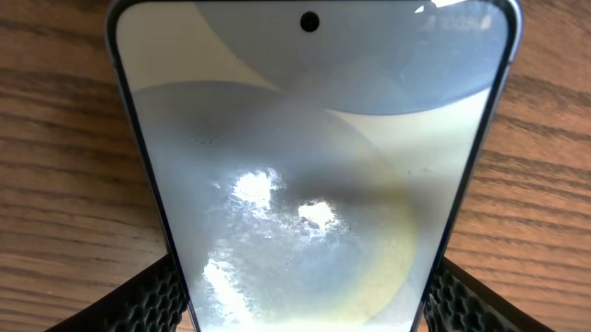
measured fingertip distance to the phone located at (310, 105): 57 mm
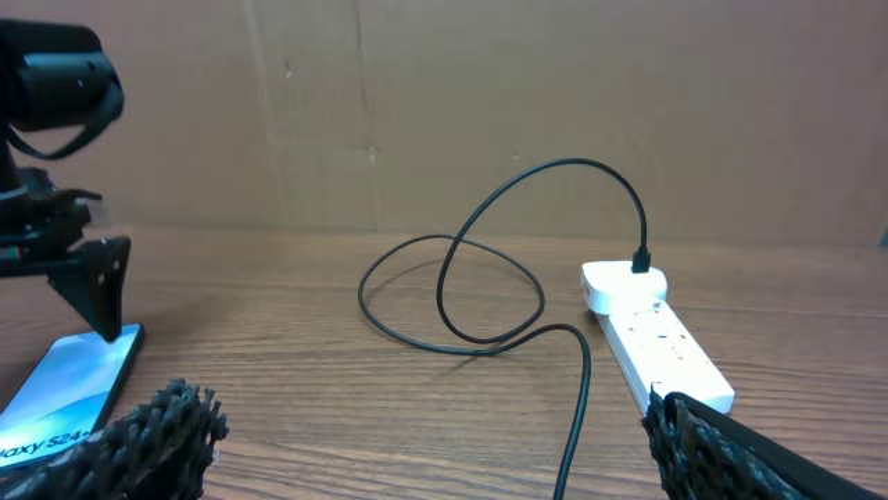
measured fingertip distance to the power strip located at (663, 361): 312 mm
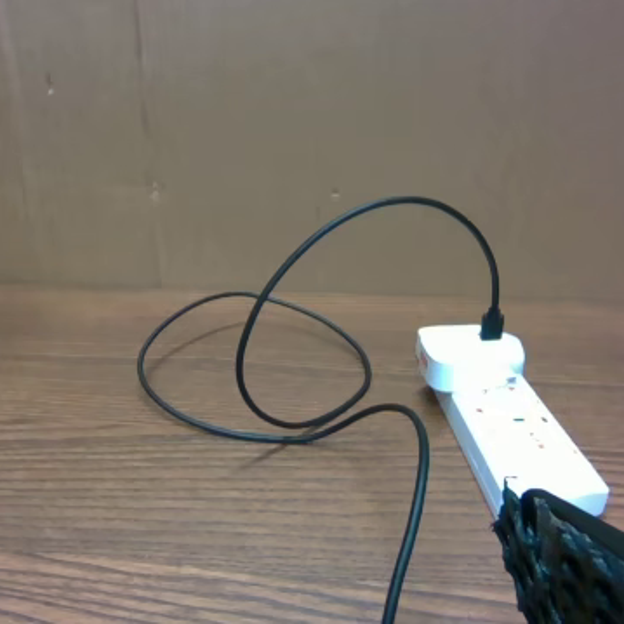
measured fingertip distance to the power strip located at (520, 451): 312 mm
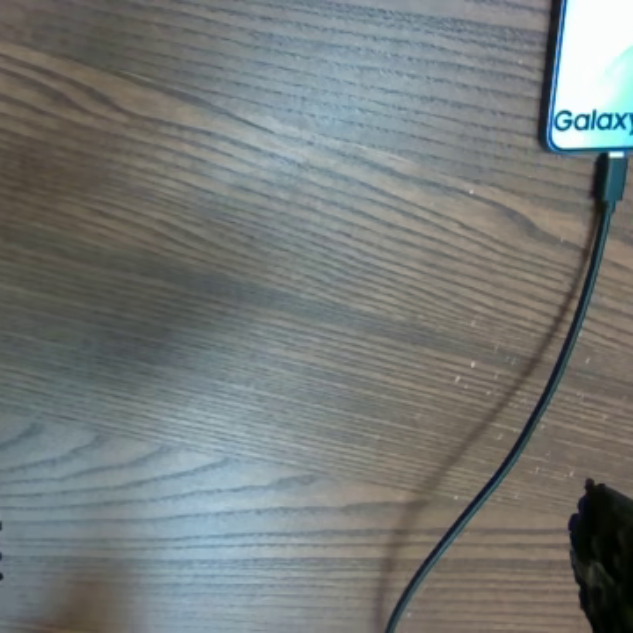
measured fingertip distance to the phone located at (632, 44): 265 mm
